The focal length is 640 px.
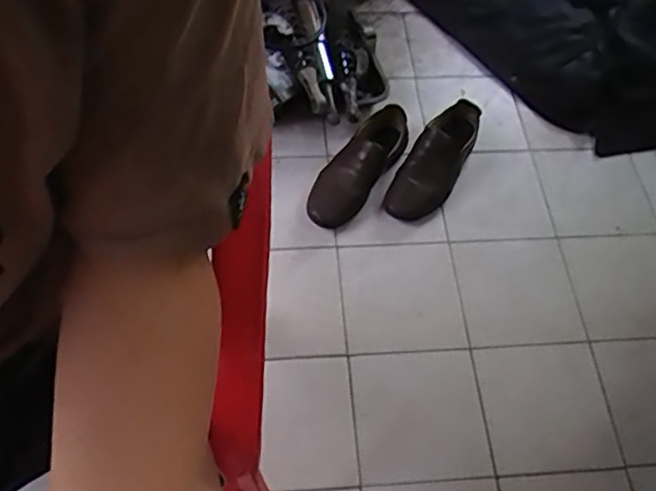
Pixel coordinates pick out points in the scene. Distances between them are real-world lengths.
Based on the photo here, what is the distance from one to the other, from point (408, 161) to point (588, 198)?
0.35 m

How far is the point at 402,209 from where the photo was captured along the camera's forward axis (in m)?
1.15

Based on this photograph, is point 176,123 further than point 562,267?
No

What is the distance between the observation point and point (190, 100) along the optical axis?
0.955ft

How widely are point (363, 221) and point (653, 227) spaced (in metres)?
0.55

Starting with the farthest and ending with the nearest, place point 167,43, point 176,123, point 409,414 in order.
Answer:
point 409,414 > point 176,123 > point 167,43

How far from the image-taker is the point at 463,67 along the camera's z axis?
1377mm

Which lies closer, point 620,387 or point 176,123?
point 176,123

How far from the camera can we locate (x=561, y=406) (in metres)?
1.02

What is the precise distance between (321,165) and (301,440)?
51.9cm

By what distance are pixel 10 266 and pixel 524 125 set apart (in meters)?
1.14

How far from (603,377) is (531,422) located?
0.14 meters

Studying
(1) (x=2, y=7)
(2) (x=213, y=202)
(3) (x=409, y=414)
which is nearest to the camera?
(1) (x=2, y=7)

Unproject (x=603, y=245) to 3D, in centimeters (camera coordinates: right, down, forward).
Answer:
(48.8, 0.1, 114.2)

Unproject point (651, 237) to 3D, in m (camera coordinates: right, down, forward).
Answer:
(0.593, -0.015, 1.181)

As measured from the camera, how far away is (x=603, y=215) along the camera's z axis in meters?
1.18

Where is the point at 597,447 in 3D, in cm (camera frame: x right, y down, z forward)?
(41.0, 30.8, 98.0)

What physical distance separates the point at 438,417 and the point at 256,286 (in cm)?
62.5

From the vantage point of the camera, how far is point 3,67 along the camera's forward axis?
0.722 ft

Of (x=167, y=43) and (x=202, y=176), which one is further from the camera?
(x=202, y=176)

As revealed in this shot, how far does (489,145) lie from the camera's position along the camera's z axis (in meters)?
1.30

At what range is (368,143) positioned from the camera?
3.690ft

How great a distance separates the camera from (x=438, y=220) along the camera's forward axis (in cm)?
115.6
